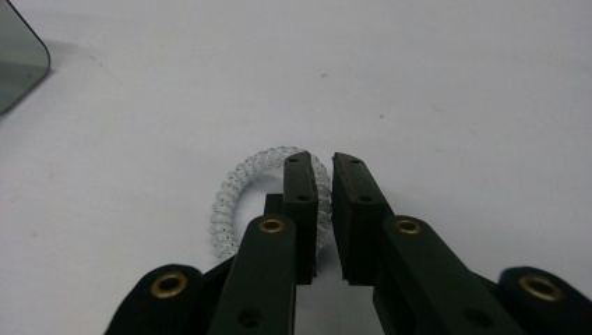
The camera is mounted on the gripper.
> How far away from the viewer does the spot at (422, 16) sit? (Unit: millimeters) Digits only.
197
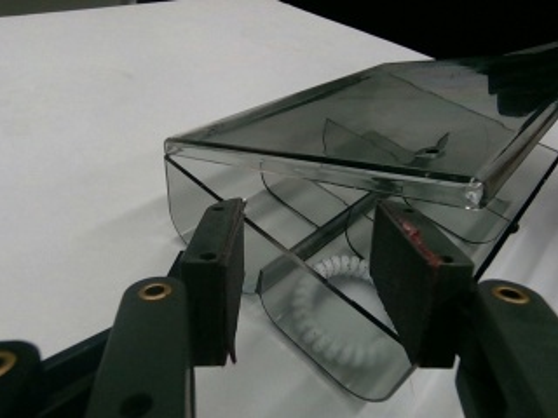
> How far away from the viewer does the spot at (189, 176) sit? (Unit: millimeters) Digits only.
151
